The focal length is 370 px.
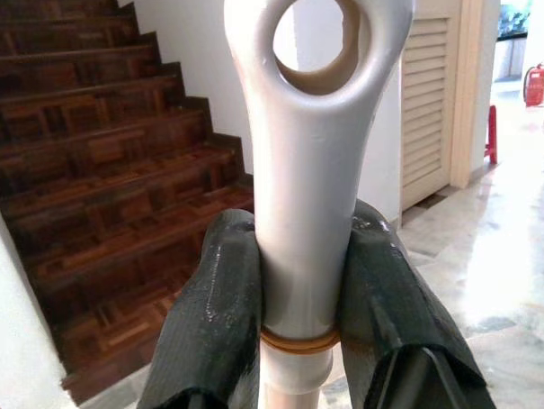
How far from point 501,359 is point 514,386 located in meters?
0.086

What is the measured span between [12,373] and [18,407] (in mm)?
93

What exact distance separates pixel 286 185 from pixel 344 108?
0.055ft

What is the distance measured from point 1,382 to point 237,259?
103.1cm

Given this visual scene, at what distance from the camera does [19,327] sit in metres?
0.808

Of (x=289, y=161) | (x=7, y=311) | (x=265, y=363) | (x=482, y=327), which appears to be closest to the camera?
(x=289, y=161)

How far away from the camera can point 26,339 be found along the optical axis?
82.0 cm

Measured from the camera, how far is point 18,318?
0.803 metres

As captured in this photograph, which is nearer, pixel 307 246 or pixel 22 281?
pixel 307 246

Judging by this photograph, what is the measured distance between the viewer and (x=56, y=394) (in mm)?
883

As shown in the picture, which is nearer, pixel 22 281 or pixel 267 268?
pixel 267 268

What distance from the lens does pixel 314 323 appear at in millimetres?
85

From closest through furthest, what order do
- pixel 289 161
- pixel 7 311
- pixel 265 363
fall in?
pixel 289 161 < pixel 265 363 < pixel 7 311

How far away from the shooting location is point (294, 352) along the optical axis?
9.0 centimetres

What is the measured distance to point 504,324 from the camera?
3.612 feet

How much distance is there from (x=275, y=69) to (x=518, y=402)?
44.16 inches

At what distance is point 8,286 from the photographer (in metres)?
0.783

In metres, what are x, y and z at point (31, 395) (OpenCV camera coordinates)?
(-0.564, 0.445, 0.854)

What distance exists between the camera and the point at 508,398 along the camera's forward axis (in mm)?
887

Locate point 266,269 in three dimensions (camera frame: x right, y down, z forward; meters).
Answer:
(-0.001, 0.014, 0.079)

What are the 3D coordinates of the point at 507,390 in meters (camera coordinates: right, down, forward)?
(0.583, 0.460, 0.906)

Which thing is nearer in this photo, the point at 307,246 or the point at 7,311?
the point at 307,246
